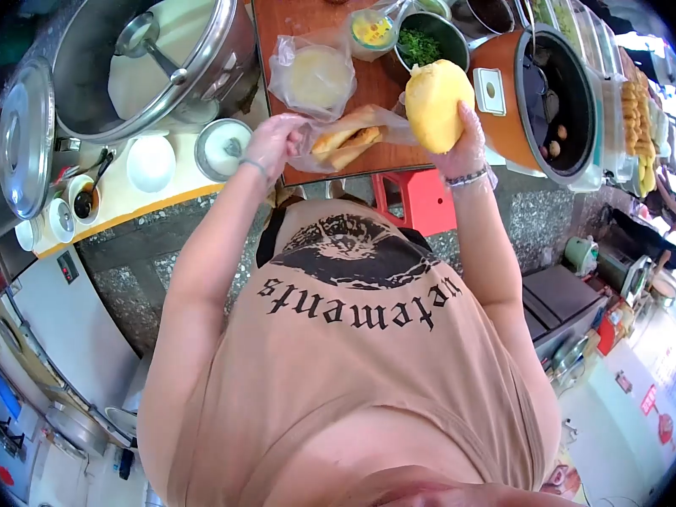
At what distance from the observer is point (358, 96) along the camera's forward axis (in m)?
0.510

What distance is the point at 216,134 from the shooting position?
22.27 inches

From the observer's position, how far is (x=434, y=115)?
0.789ft

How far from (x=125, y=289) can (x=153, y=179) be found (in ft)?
4.524

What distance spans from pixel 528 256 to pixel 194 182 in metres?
2.430

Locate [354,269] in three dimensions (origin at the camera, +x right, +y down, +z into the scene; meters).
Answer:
(0.017, 0.016, 0.254)

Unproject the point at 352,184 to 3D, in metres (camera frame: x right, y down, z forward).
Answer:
(0.082, -0.388, 1.425)

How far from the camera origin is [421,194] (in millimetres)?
943

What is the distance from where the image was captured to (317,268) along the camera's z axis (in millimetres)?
250

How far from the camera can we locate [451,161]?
313 mm

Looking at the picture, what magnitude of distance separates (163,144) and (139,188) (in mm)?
165

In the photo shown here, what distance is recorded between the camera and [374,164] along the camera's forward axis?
1.933 feet

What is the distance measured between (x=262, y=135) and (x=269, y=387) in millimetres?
343

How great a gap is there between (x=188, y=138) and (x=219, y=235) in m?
0.520

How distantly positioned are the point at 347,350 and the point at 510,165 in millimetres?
659

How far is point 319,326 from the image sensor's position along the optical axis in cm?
20.7

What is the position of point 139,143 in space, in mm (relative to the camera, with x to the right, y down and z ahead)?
(-541, -306, 509)

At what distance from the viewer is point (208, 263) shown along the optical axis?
0.297 metres
